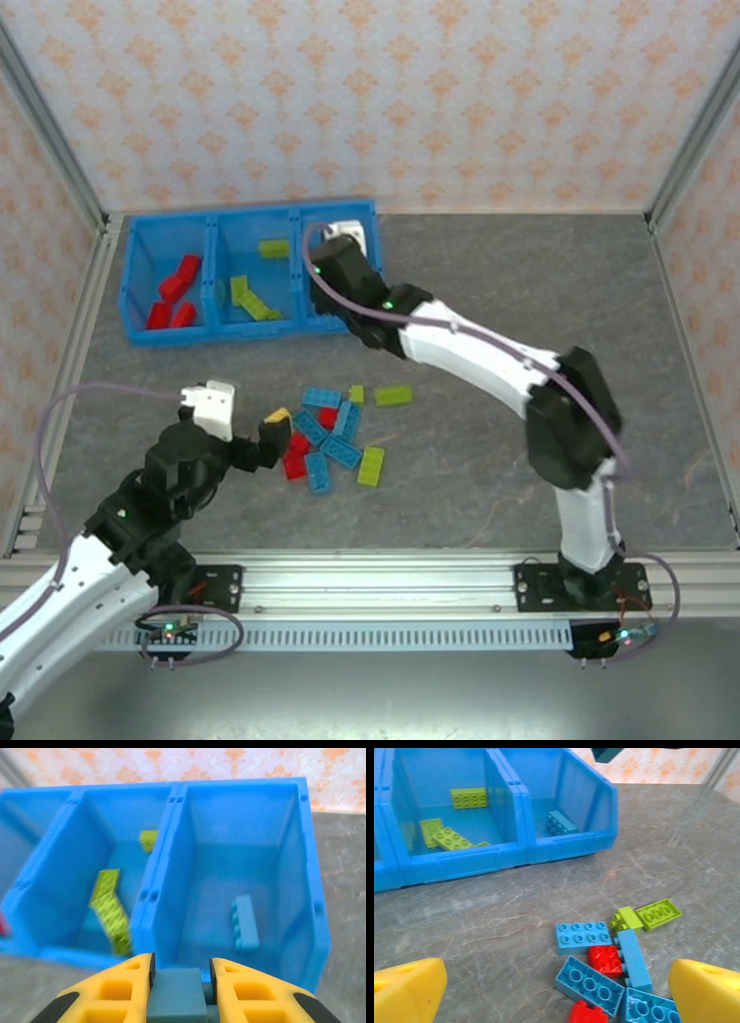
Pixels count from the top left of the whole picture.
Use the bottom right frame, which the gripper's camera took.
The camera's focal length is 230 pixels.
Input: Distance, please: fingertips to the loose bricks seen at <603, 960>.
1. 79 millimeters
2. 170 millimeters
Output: 2
